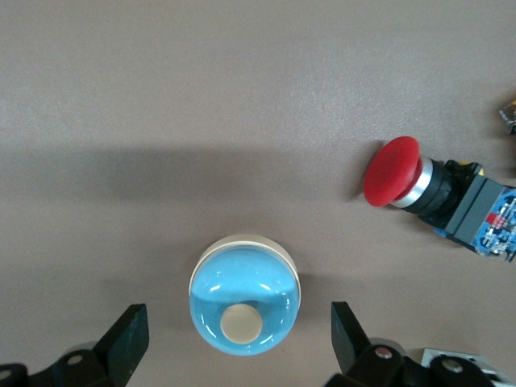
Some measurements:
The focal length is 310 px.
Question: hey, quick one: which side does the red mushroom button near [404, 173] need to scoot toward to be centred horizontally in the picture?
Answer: Left

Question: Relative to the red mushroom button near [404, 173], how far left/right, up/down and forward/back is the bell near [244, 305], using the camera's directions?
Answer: 0.07 meters left, 0.06 meters down, 0.00 meters forward

